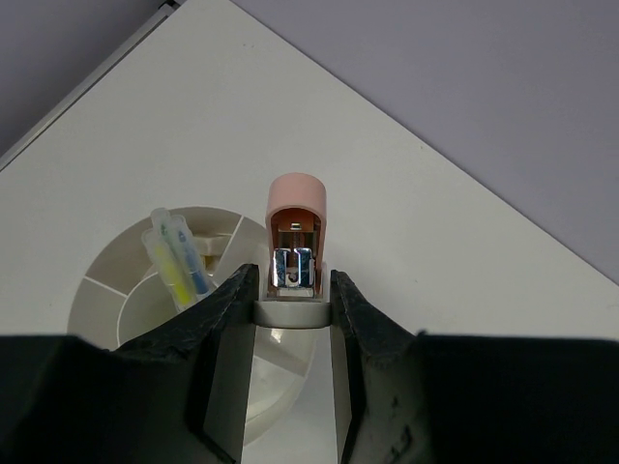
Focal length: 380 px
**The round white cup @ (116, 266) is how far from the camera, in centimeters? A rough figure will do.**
23 cm

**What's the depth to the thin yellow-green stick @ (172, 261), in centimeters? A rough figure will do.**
18 cm

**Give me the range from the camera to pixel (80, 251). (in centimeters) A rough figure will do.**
33 cm

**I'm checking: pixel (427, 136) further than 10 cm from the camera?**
Yes

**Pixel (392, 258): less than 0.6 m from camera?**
Yes

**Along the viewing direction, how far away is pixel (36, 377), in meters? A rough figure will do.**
0.03 m

